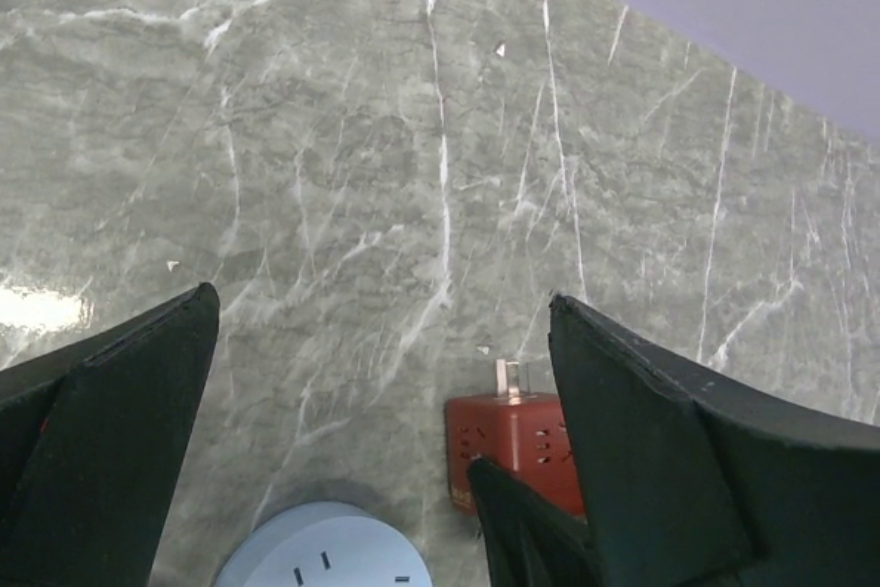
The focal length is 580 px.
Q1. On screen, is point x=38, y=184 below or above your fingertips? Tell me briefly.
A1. In the image, point x=38, y=184 is above the fingertips.

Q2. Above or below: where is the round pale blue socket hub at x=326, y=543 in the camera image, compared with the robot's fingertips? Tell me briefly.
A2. In the camera image, the round pale blue socket hub at x=326, y=543 is below the robot's fingertips.

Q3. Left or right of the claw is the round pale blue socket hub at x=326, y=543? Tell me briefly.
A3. Should be left.

